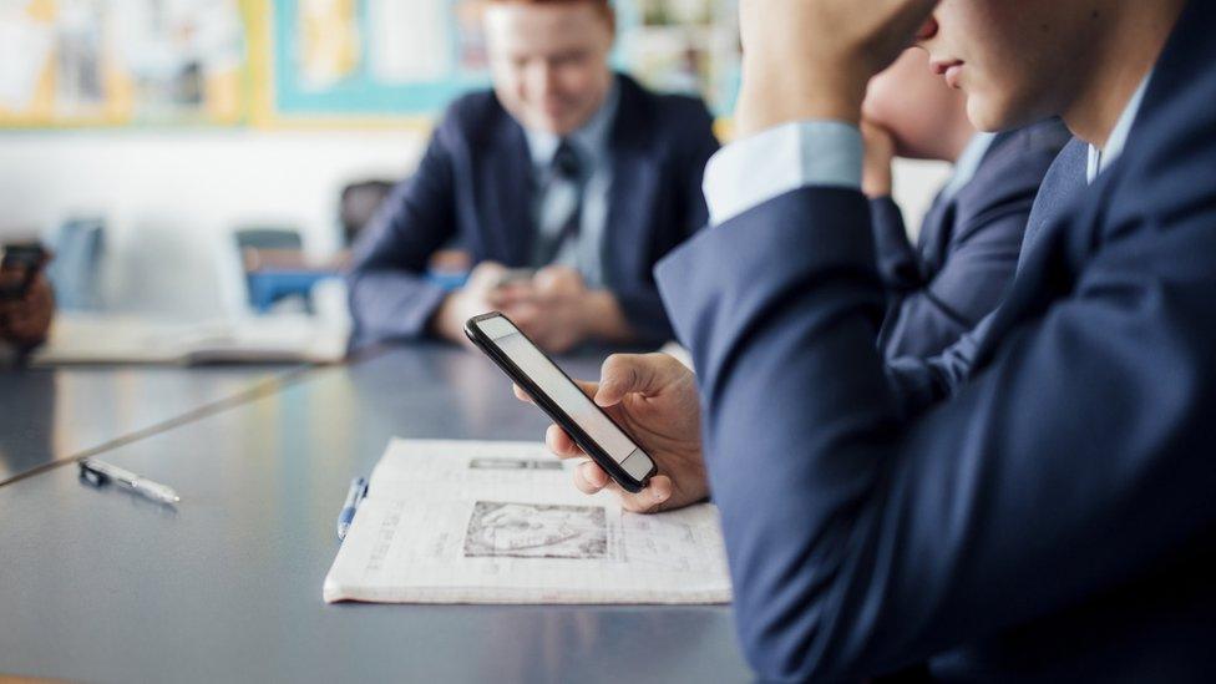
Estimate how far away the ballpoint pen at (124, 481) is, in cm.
90.0
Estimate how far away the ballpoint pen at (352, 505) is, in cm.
80.8
